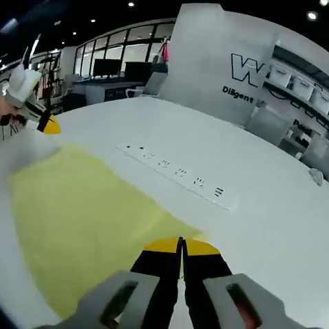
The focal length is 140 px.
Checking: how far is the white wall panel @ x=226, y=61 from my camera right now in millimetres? 1747 mm.
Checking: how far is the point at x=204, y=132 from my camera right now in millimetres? 512 mm.
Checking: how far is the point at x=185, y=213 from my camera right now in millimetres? 208 mm.
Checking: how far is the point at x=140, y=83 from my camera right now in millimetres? 2154 mm.
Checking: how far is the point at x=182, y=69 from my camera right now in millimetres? 2112 mm.
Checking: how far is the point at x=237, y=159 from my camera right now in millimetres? 380 mm.
